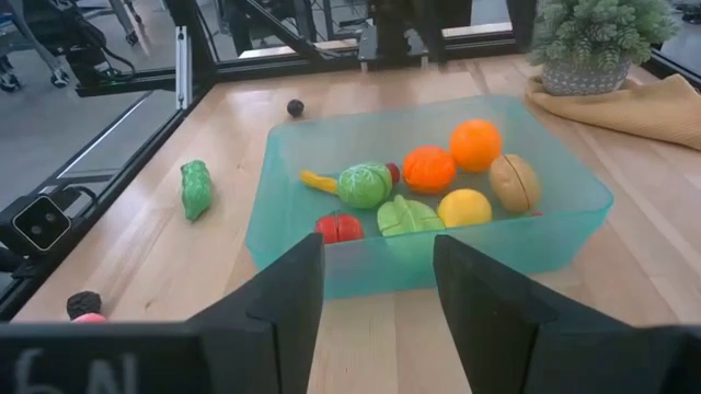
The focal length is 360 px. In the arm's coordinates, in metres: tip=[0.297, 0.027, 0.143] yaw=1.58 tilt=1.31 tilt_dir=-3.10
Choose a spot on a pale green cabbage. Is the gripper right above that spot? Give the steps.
Pale green cabbage: pixel (364, 185)
Going straight down, the gripper lands: below the image
Error right in the image ≈ -0.010 m
Error up in the image ≈ 0.193 m
Image right, in the arm's axes = (cos(yaw), sin(yaw)) = (cos(1.58), sin(1.58)) = (-0.009, 1.000)
Image up, in the arm's axes = (-sin(yaw), cos(yaw)) = (-1.000, -0.009)
Move = error right * image right + error up * image up = -0.010 * (-0.009, 1.000) + 0.193 * (-1.000, -0.009) = (-0.193, -0.012) m
Goal = tip + move = (0.297, 0.027) + (-0.193, -0.012) = (0.104, 0.015) m
Length of the move = sqrt((-0.193)^2 + (-0.012)^2) = 0.193 m
Lined up (within 0.02 m)? 0.193 >= 0.02, so no
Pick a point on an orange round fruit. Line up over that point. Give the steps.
Orange round fruit: pixel (477, 143)
Going straight down, the gripper lands: below the image
Error right in the image ≈ 0.102 m
Error up in the image ≈ 0.231 m
Image right, in the arm's axes = (cos(yaw), sin(yaw)) = (cos(1.58), sin(1.58)) = (-0.009, 1.000)
Image up, in the arm's axes = (-sin(yaw), cos(yaw)) = (-1.000, -0.009)
Move = error right * image right + error up * image up = 0.102 * (-0.009, 1.000) + 0.231 * (-1.000, -0.009) = (-0.232, 0.100) m
Goal = tip + move = (0.297, 0.027) + (-0.232, 0.100) = (0.065, 0.127) m
Length of the move = sqrt((-0.232)^2 + 0.100^2) = 0.253 m
Already lined up (within 0.02 m)? 0.253 >= 0.02, so no
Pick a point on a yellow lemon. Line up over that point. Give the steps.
Yellow lemon: pixel (466, 206)
Going straight down, the gripper lands: below the image
Error right in the image ≈ 0.071 m
Error up in the image ≈ 0.151 m
Image right, in the arm's axes = (cos(yaw), sin(yaw)) = (cos(1.58), sin(1.58)) = (-0.009, 1.000)
Image up, in the arm's axes = (-sin(yaw), cos(yaw)) = (-1.000, -0.009)
Move = error right * image right + error up * image up = 0.071 * (-0.009, 1.000) + 0.151 * (-1.000, -0.009) = (-0.152, 0.070) m
Goal = tip + move = (0.297, 0.027) + (-0.152, 0.070) = (0.145, 0.097) m
Length of the move = sqrt((-0.152)^2 + 0.070^2) = 0.167 m
Already lined up (within 0.02 m)? 0.167 >= 0.02, so no
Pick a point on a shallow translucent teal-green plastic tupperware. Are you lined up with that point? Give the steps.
Shallow translucent teal-green plastic tupperware: pixel (570, 220)
Going straight down, the gripper lands: below the image
Error right in the image ≈ 0.124 m
Error up in the image ≈ 0.100 m
Image right, in the arm's axes = (cos(yaw), sin(yaw)) = (cos(1.58), sin(1.58)) = (-0.009, 1.000)
Image up, in the arm's axes = (-sin(yaw), cos(yaw)) = (-1.000, -0.009)
Move = error right * image right + error up * image up = 0.124 * (-0.009, 1.000) + 0.100 * (-1.000, -0.009) = (-0.101, 0.123) m
Goal = tip + move = (0.297, 0.027) + (-0.101, 0.123) = (0.196, 0.150) m
Length of the move = sqrt((-0.101)^2 + 0.123^2) = 0.159 m
Lined up (within 0.02 m)? 0.159 >= 0.02, so no
